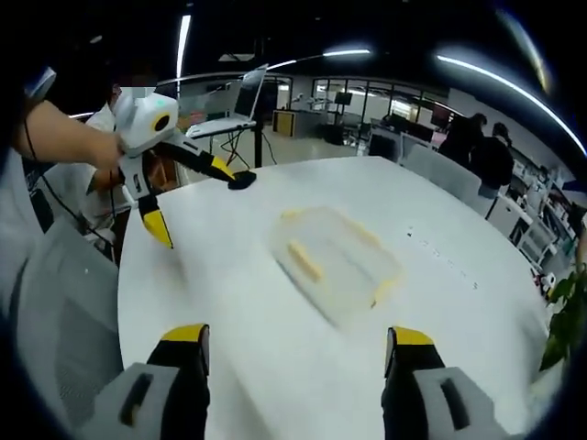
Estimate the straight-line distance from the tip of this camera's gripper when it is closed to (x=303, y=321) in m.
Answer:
0.123

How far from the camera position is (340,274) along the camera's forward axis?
0.992ft

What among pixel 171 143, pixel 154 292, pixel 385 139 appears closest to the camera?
pixel 171 143

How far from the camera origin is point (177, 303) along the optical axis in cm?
23.2

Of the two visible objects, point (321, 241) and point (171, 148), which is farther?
point (321, 241)

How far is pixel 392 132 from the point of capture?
298.4 centimetres

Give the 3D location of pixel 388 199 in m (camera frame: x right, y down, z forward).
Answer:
(0.283, -0.106, 0.533)

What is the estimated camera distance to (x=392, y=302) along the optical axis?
0.259m

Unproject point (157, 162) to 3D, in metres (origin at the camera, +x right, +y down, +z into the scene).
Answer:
(-0.206, -0.107, 0.220)

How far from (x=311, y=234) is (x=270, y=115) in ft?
17.252

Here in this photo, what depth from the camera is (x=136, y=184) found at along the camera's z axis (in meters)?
0.166

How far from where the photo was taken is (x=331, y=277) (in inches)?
11.66

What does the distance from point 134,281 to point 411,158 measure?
122.7 centimetres

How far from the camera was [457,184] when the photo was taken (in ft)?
2.282

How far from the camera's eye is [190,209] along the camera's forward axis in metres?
0.421

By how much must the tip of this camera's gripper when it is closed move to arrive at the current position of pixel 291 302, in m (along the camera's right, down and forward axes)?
(-0.017, 0.039, 0.130)

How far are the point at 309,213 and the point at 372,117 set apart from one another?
15.898ft

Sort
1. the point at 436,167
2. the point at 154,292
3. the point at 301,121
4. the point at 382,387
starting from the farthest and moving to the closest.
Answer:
the point at 301,121 > the point at 436,167 > the point at 154,292 > the point at 382,387

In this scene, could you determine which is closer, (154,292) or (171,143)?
(171,143)

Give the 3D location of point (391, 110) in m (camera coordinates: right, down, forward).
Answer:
(2.321, -2.996, 3.543)

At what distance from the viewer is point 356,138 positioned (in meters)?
4.165

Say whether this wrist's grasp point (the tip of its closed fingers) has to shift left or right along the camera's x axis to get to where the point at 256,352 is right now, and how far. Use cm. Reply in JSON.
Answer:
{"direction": "left", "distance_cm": 5.8}

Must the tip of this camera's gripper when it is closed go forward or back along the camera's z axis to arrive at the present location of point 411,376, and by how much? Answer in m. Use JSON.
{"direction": "back", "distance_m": 0.076}

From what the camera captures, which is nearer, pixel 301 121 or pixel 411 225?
pixel 411 225

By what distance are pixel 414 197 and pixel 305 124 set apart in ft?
14.164

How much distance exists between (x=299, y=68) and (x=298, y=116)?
7.421 feet

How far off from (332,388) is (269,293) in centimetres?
15.7
